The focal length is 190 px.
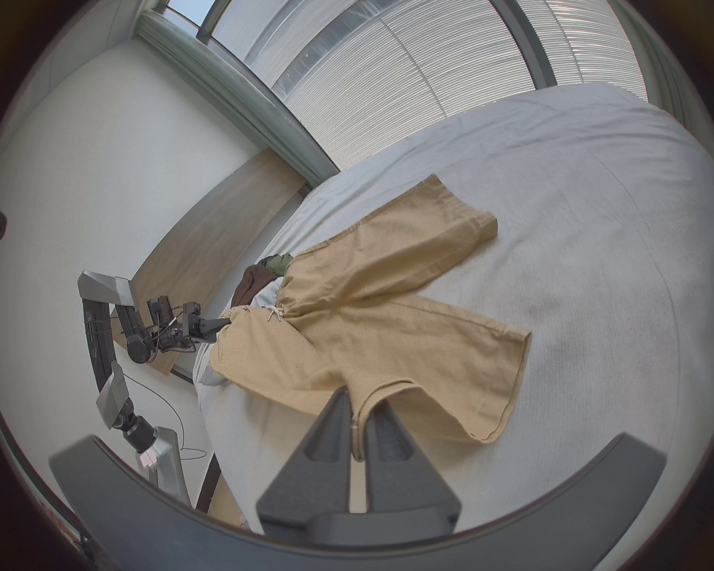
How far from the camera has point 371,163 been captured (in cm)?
84.3

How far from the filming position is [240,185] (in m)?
1.00

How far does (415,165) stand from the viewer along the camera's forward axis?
0.49 metres

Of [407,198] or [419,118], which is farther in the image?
[419,118]

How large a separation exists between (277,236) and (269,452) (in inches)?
40.11

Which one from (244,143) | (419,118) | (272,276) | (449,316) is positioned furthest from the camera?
(244,143)

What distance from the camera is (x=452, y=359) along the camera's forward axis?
16.5 cm

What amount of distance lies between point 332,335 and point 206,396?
56.0 centimetres

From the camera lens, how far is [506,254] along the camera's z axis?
18.3 centimetres

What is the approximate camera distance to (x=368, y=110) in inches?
35.10

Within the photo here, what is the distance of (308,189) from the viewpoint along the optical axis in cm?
138.8

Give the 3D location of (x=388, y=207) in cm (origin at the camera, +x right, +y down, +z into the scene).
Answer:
(7.1, -17.2, 40.4)

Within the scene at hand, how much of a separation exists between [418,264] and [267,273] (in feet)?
1.66

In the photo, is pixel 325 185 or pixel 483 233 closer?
pixel 483 233

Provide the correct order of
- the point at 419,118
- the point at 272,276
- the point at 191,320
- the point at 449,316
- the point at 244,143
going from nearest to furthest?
the point at 449,316, the point at 191,320, the point at 272,276, the point at 419,118, the point at 244,143

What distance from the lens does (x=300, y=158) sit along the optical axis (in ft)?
3.81

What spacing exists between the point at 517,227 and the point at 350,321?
26.0 cm

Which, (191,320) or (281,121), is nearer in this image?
(191,320)

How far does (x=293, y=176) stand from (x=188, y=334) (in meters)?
1.31

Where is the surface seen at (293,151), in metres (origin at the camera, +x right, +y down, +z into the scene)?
(-0.431, -0.921, 1.122)

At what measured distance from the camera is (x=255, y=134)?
3.451 feet

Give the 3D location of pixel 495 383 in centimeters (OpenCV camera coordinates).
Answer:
(11.5, 8.1, 12.7)

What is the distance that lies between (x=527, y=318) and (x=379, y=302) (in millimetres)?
178
